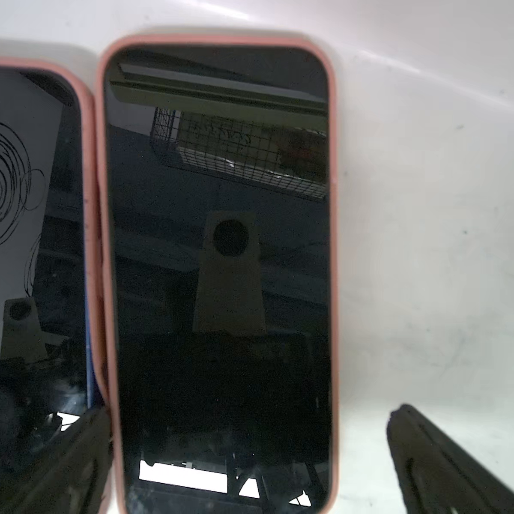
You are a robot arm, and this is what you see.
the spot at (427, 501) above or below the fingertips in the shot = below
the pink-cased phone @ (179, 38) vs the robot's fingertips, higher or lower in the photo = higher
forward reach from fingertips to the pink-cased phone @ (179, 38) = 0.049 m
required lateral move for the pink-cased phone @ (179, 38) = left
